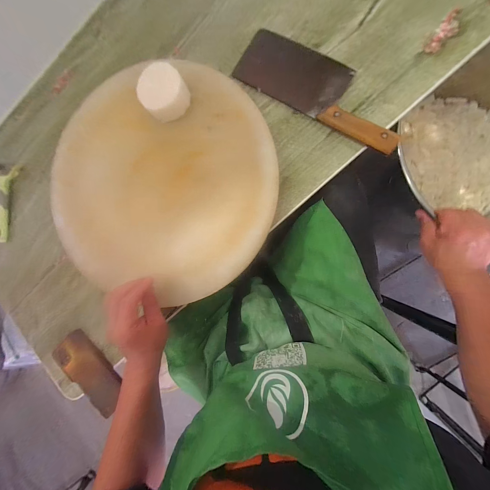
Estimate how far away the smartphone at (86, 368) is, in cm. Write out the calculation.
Edges: (57, 345), (115, 409)
Real span parallel to the image plane ≈ 16.3 cm
Span in pixels = √((115 - 57)² + (409 - 345)²) = 86 px
Focal length ≈ 210 px
Distance = focal length · real span / span in pixels = 210 · 16.3 / 86 = 39.8 cm
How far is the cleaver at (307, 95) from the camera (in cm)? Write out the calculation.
Edges: (239, 58), (398, 139)
Real span parallel to the image plane ≈ 27.3 cm
Span in pixels = √((398 - 239)² + (139 - 58)²) = 178 px
Distance = focal length · real span / span in pixels = 210 · 27.3 / 178 = 32.2 cm
